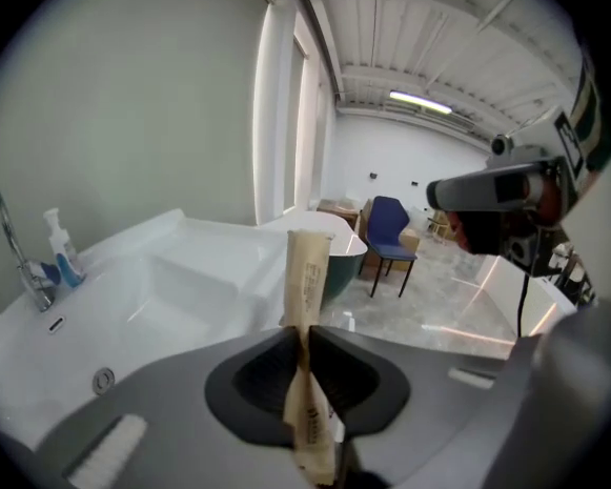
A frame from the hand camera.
the spot at pixel [362, 133] depth value - 3.28 m
d_depth(the spot at pixel [350, 109], the spot at pixel [339, 216]) - 1.19 m
direct distance the spot at pixel [374, 138]–the spot at pixel [289, 160] - 2.79 m
farther from camera (the spot at pixel [289, 160] vs the spot at pixel [374, 138]) - the spot at pixel [374, 138]
the spot at pixel [435, 230] camera range - 2.95 m
sensor-to-spot at pixel [423, 309] distance - 1.20 m
